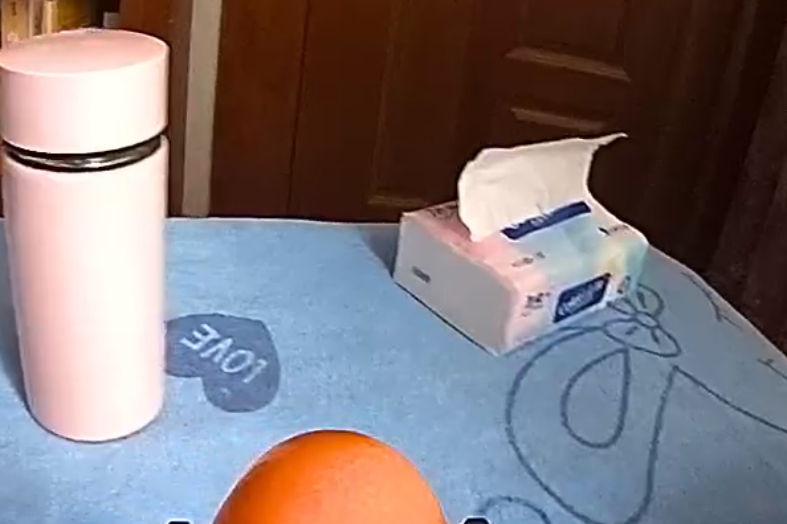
> If a crop box centered on the pink flask were slid until it was centered on the tissue pack, would it slide right or left?
Right
> If you ran a tape measure from the lens to each object, which of the pink flask or the tissue pack would give the smaller reading?
The pink flask
> Suppose a leash fixed at the camera lets a toy go as far as the pink flask at most. Could the toy get to the tissue pack?
No
> If rows were numbered upward starting from the bottom edge, which of the pink flask or the tissue pack would be in a lower-numbered row?
The tissue pack
> To push the pink flask closer to the tissue pack, which way in the camera image should the gripper shove it, right or left?
Right
